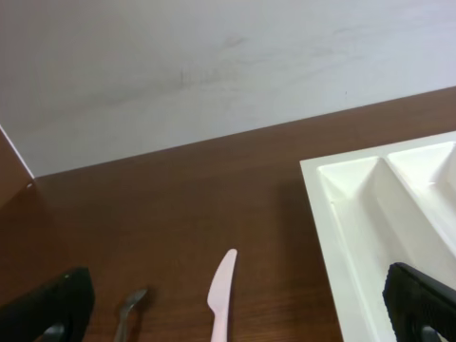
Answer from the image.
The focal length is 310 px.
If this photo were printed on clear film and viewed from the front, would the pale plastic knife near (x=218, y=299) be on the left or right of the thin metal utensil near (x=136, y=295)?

Right.

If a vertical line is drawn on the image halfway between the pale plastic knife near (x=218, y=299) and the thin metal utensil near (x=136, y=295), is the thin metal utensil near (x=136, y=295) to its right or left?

Left.

